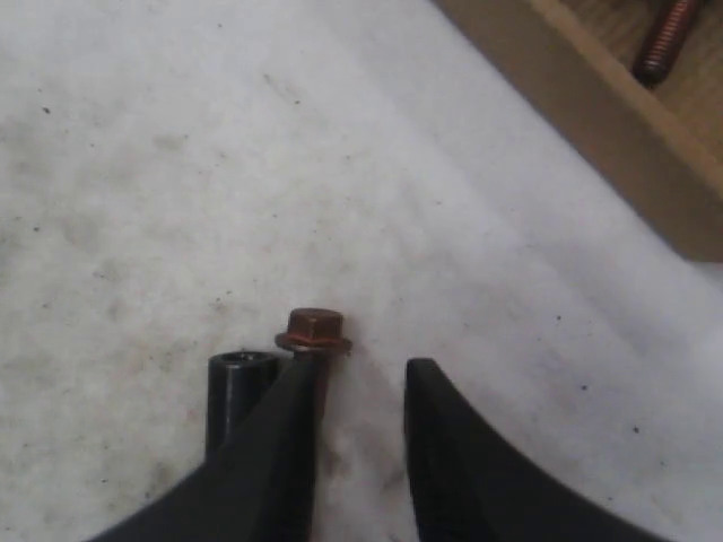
Q: Could you check if the point at (639, 433) is closer to the camera than 400 millimeters?
a) Yes b) No
A: a
Q: I want to know how far the point at (355, 425) is from the camera.
a) 157 millimeters b) 54 millimeters c) 92 millimeters d) 269 millimeters
A: a
Q: From the camera's point of view, is the point at (642, 154) or the point at (641, 20) farther away?
a) the point at (642, 154) b) the point at (641, 20)
A: b
Q: How far does the camera sit from the point at (157, 455)?
a) 85 millimeters b) 154 millimeters
A: b
Q: Work out how far the point at (59, 85) is from the camera's viewpoint.
a) 76 millimeters b) 158 millimeters
A: b
Q: So how far away from us is the point at (346, 202) in this picture?
a) 160 millimeters b) 272 millimeters
A: a
Q: distance from the point at (346, 202) to the point at (641, 20)?
a) 101 millimeters b) 54 millimeters
A: a
